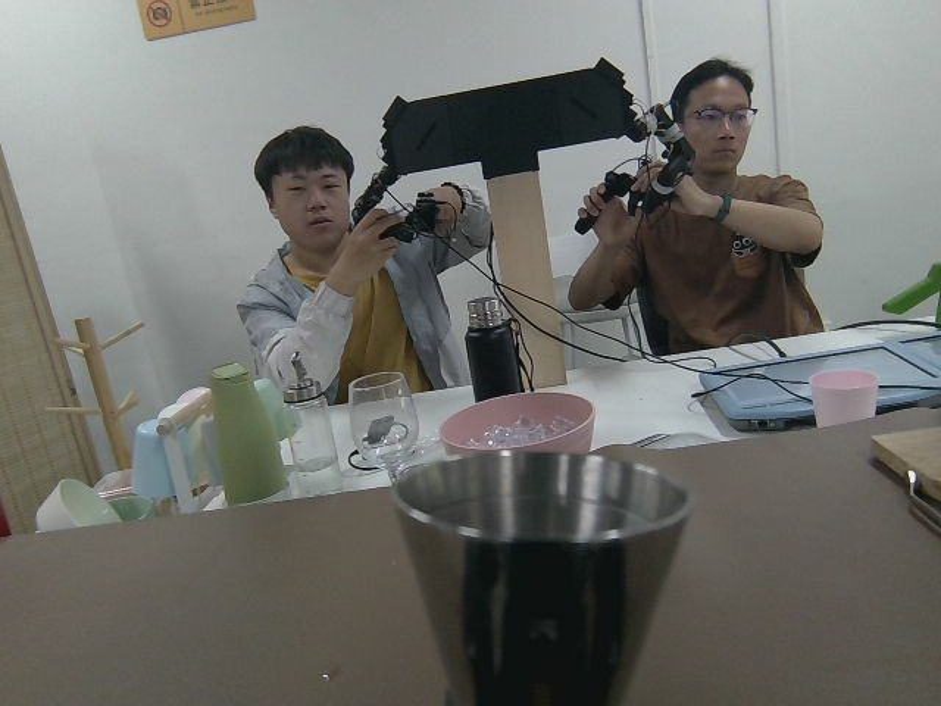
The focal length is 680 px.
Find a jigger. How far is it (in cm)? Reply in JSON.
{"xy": [527, 631], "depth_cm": 21.7}
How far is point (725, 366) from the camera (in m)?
1.227
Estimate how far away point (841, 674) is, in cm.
35.9
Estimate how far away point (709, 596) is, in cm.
44.1
